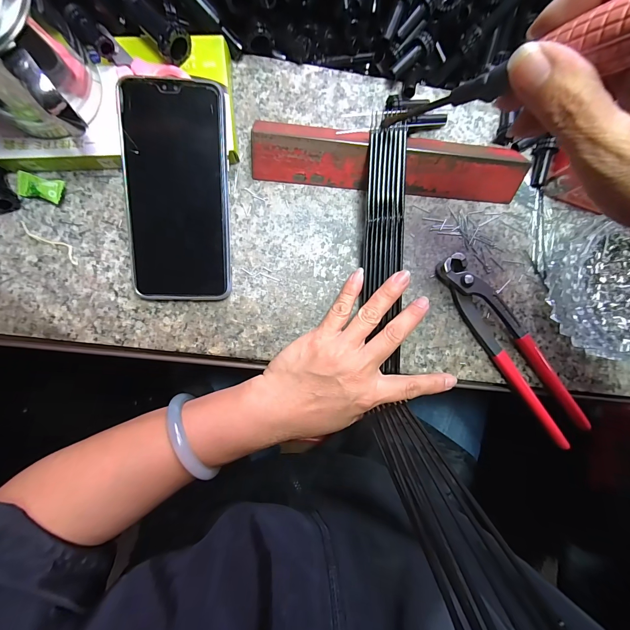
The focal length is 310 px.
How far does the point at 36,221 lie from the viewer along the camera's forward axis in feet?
0.805

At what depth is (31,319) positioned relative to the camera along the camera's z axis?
24.5 centimetres

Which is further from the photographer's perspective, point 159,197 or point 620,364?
point 620,364

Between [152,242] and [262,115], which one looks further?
[262,115]

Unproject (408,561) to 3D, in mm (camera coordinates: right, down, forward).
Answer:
(66, 174, 217)

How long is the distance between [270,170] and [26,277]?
0.214 metres

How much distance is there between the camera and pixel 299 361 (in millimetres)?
240

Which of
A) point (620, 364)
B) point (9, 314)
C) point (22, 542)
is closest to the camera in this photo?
point (22, 542)

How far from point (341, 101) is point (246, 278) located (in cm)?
17.6

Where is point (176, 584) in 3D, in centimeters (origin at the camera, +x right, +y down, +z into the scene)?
(-8.8, 17.2, 19.5)

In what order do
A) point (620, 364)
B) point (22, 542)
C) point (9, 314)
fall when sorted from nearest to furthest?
point (22, 542) < point (9, 314) < point (620, 364)

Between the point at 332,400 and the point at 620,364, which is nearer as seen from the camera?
the point at 332,400

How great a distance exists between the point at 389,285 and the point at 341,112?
0.524ft

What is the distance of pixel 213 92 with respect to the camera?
0.222 m

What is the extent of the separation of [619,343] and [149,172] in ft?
1.349

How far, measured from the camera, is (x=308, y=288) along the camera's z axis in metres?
0.264

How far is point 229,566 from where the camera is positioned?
0.682ft

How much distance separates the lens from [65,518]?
20.5 centimetres

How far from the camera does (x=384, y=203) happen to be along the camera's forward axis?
248 mm

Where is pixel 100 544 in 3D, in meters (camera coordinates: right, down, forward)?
(-0.154, 0.164, 0.220)

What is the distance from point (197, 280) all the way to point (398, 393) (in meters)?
0.184

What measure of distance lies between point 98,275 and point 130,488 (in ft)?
0.536

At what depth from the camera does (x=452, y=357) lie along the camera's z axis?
27.5cm
